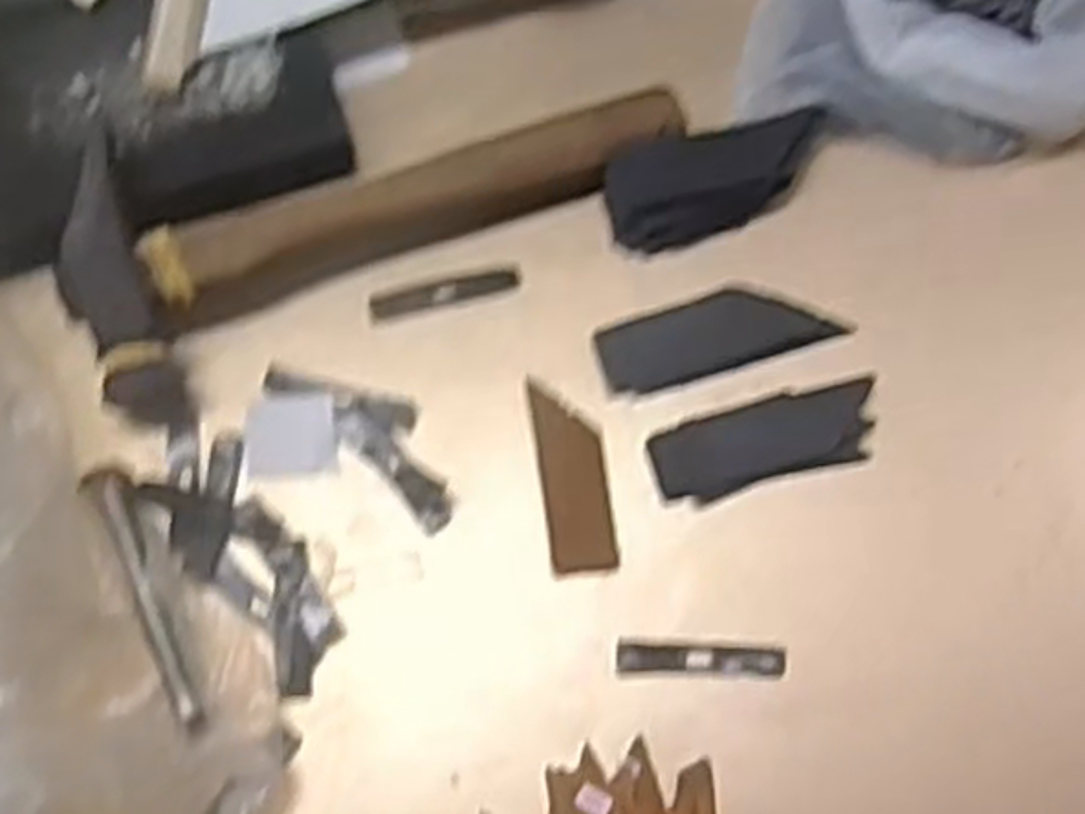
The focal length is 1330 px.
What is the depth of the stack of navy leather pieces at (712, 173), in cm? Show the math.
Endpoints: (601, 189), (819, 141)
Real size ≈ 7.8 cm
Size in pixels = √((819 − 601)² + (189 − 141)²) = 223 px
Distance from the camera = focal length × real size / size in pixels = 1330 × 7.8 / 223 = 46.5 cm
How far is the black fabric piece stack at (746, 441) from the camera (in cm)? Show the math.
Endpoints: (653, 477), (872, 414)
Real size ≈ 7.6 cm
Size in pixels = √((872 − 653)² + (477 − 414)²) = 228 px
Distance from the camera = focal length × real size / size in pixels = 1330 × 7.6 / 228 = 44.3 cm
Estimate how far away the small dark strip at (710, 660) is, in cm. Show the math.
Endpoints: (615, 659), (787, 662)
Real size ≈ 5.5 cm
Size in pixels = √((787 − 615)² + (662 − 659)²) = 172 px
Distance from the camera = focal length × real size / size in pixels = 1330 × 5.5 / 172 = 42.5 cm
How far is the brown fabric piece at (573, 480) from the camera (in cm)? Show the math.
Endpoints: (537, 380), (566, 579)
Real size ≈ 6.7 cm
Size in pixels = √((566 − 537)² + (579 − 380)²) = 201 px
Distance from the camera = focal length × real size / size in pixels = 1330 × 6.7 / 201 = 44.3 cm
